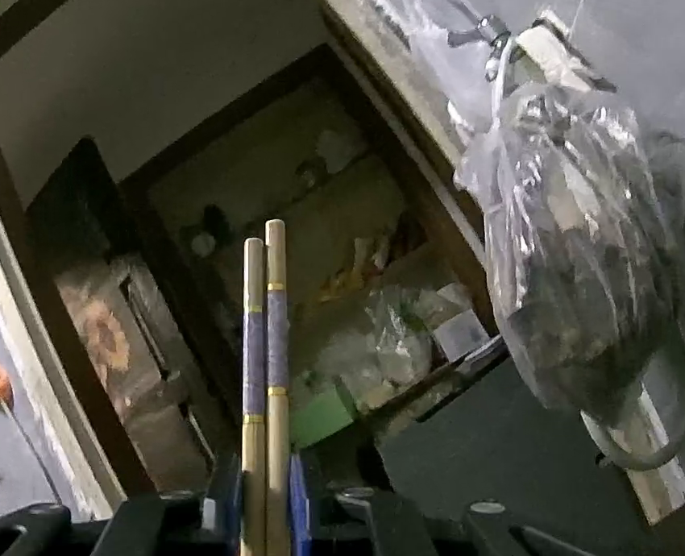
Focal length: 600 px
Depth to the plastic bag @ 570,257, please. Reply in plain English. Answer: Roughly 17.4 inches.
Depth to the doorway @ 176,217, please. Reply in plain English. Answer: Roughly 85.0 inches.
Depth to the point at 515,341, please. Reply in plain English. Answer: Roughly 18.3 inches.
